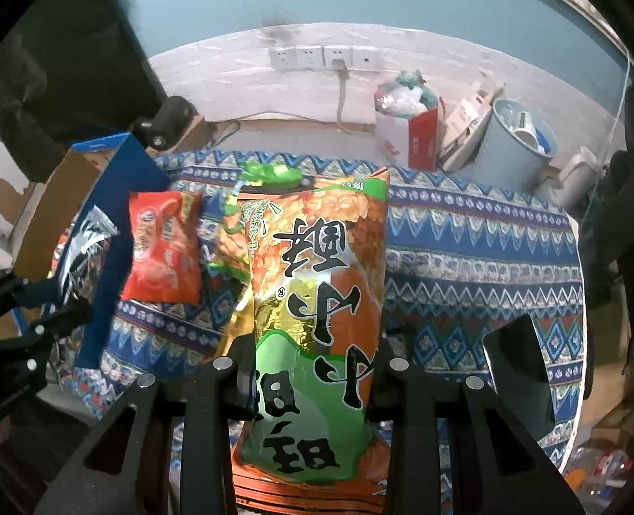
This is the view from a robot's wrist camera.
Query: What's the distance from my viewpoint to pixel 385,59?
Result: Somewhere near 22.6 inches.
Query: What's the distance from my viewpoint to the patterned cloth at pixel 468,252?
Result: Somewhere near 10.4 inches.
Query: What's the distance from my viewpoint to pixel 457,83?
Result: Somewhere near 22.2 inches.
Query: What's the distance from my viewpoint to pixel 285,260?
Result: Somewhere near 3.5 inches.
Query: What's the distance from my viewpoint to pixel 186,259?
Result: Somewhere near 10.1 inches.
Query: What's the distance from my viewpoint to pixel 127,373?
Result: Somewhere near 8.7 inches.
